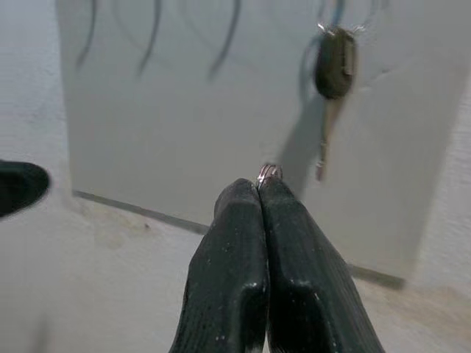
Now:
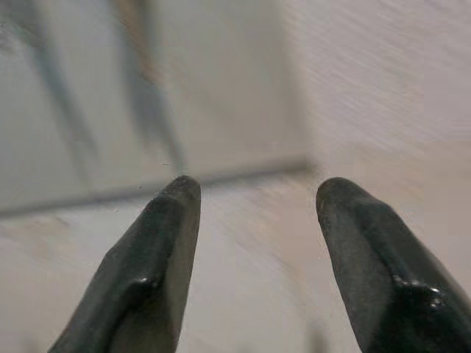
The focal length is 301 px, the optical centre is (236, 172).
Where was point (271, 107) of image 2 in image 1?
[380, 237]
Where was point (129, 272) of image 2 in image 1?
on the gripper
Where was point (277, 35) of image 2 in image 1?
[408, 198]
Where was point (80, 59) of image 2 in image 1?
[249, 142]
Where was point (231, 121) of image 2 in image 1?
[344, 232]
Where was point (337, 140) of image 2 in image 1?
[416, 278]
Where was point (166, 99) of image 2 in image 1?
[301, 197]
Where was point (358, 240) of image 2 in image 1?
on the gripper
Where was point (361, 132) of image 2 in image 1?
[437, 280]
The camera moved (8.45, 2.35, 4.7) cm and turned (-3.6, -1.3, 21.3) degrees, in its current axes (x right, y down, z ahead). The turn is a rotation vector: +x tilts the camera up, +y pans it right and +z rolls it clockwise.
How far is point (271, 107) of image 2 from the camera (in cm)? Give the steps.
Same point in image 1: (380, 237)
Lens distortion: small
Without the rotation = (380, 237) rotated by (3.6, 1.3, -21.3) degrees = (398, 160)
Disparity in x = 398 − 271 = 127 px
Pixels from centre = 398 − 236 = 162 px
Depth = (focal length × move right − pixels from centre × move ahead) / disparity = (301 × 8.45 − 162 × 4.7) / 127 = (2543.45 − 761.4) / 127 = 1782.05 / 127 = 14.0 cm
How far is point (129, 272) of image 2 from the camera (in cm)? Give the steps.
Same point in image 1: it moves with the camera, so can't triangulate
Depth ≈ 5.8 cm
